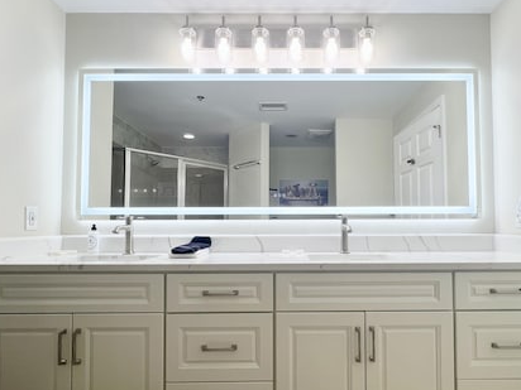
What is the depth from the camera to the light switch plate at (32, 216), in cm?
191.7
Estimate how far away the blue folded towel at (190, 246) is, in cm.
206.8
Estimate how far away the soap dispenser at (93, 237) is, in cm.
207.6
